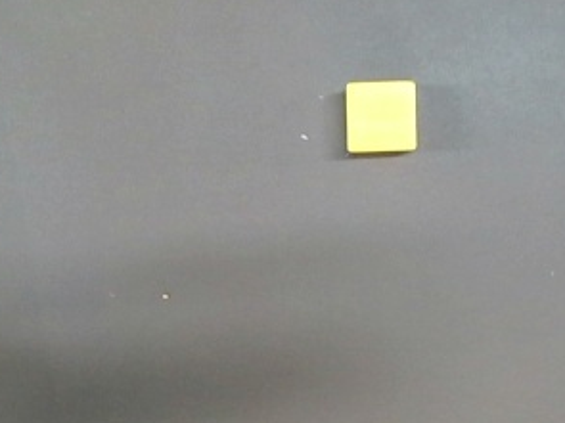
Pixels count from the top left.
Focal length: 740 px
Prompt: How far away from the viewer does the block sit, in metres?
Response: 0.538 metres

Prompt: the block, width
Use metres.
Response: 0.054 metres

